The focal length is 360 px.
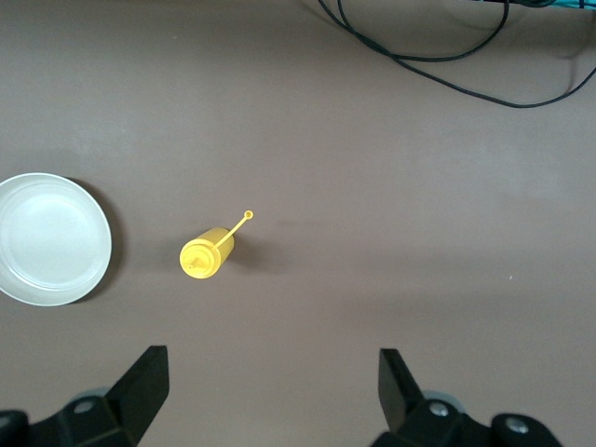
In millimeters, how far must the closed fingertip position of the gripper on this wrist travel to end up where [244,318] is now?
431

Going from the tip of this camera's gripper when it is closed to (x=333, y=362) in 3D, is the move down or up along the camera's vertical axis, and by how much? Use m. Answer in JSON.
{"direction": "down", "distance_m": 0.166}

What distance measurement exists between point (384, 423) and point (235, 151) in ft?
1.678

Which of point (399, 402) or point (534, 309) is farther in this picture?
point (534, 309)

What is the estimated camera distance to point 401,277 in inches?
22.65

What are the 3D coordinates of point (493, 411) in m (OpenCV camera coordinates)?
(0.329, 0.317, 0.608)

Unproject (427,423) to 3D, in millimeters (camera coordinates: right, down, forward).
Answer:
(35, 54, 98)

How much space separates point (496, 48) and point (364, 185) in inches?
11.30

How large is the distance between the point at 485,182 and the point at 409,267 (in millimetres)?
180

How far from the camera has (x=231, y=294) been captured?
0.573 meters

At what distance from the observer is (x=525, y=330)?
1.943 ft

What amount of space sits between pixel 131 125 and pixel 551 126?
25.40 inches

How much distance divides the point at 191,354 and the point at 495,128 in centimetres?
60.0

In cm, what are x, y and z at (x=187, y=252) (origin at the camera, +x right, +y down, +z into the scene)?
(-13.1, 3.2, 41.9)

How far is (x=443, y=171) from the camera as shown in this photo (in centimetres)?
55.9

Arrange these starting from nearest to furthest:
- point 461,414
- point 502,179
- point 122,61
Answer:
1. point 461,414
2. point 122,61
3. point 502,179

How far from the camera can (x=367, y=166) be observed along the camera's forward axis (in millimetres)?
555

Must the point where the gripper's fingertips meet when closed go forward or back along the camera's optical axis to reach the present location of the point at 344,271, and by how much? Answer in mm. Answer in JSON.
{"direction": "forward", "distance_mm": 408}

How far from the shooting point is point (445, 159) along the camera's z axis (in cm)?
55.7

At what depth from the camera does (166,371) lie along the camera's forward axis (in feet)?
0.499

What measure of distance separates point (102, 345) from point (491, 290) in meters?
0.635

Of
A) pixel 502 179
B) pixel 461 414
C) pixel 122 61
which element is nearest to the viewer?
pixel 461 414

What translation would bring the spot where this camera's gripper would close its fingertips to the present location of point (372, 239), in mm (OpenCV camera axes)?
(123, -37, 404)

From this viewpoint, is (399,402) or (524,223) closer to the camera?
(399,402)

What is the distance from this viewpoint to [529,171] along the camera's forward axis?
22.13 inches

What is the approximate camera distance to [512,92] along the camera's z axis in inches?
21.58
